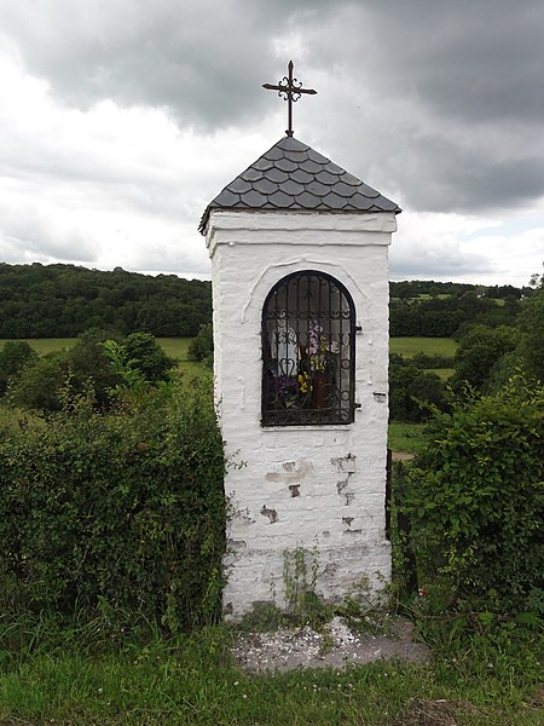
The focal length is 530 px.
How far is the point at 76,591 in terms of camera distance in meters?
4.16

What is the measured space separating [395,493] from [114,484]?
2310mm

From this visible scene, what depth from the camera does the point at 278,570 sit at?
4.43 m

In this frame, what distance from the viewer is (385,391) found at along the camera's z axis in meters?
4.50

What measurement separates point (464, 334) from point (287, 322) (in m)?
29.6

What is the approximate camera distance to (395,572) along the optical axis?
4.66 meters

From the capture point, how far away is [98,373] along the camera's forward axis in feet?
69.7

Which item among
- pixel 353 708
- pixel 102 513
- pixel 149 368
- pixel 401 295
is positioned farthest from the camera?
pixel 401 295

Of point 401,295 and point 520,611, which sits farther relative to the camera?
point 401,295

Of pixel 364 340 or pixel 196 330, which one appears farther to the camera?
pixel 196 330

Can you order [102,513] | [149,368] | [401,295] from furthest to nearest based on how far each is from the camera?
[401,295], [149,368], [102,513]

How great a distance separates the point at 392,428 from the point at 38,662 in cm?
1811

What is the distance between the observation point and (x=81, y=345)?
22.6m

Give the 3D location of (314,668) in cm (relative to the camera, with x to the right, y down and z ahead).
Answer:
(31, 221, 382)

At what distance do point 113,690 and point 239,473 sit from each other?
171cm

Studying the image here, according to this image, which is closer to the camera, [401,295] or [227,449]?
[227,449]

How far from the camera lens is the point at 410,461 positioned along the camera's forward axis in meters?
4.70

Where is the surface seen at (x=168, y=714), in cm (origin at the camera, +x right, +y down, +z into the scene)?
(-64, 219, 330)

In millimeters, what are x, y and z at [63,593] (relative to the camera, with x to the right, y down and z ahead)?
(-1628, 1797, 4125)

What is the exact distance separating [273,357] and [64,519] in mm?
2187

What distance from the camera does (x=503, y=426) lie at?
417cm

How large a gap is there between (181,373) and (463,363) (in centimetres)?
2662

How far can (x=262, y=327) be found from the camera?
435cm
